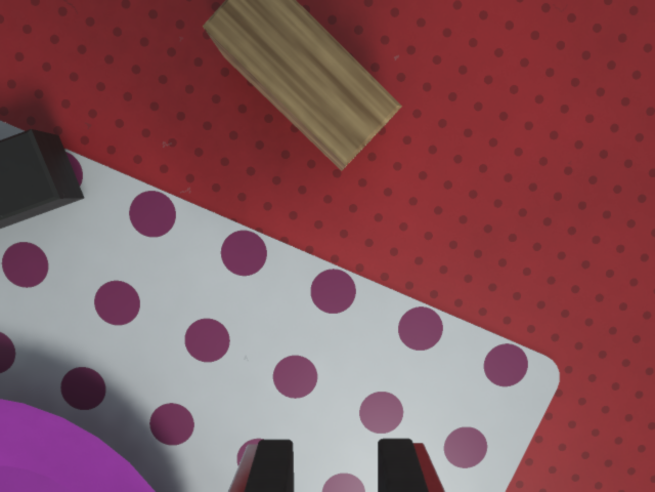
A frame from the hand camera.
Is pixel x=625, y=417 further back in the scene than the block @ x=303, y=74? (yes/no)
Answer:
yes
Say how far the block @ x=303, y=74 is from pixel x=287, y=148.
Answer:
4.3 cm
What depth does the camera see pixel x=287, y=148 at?
Answer:
19.2 cm
Please compute the straight-line distance between pixel x=32, y=160 and pixel x=44, y=476.
Answer:
13.5 cm
how far away is pixel x=32, y=160 from the camera in this shot
Answer:
17.1 cm
What is the depth value of pixel x=558, y=279?
Answer:
20.0 cm
What's the distance between pixel x=211, y=334 and pixel x=625, y=417?
Answer:
18.7 cm
Would you say pixel x=460, y=327 sits under 36 cm away from the camera? (yes/no)
Answer:
yes
